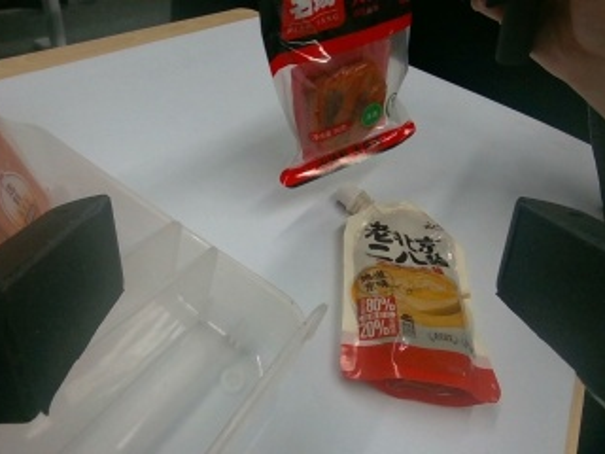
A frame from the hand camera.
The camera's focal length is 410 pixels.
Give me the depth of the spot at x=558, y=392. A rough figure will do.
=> 25cm
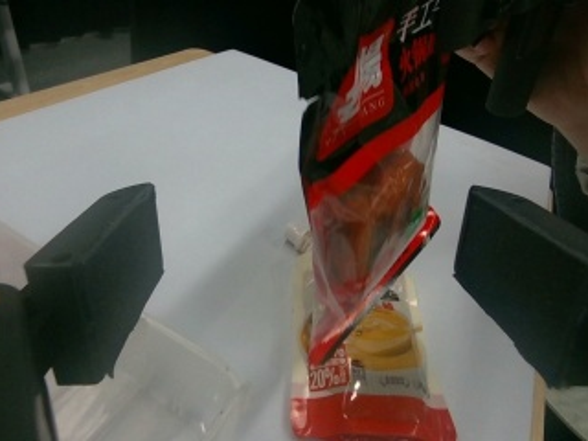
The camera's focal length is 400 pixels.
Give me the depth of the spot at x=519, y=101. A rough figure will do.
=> 25cm
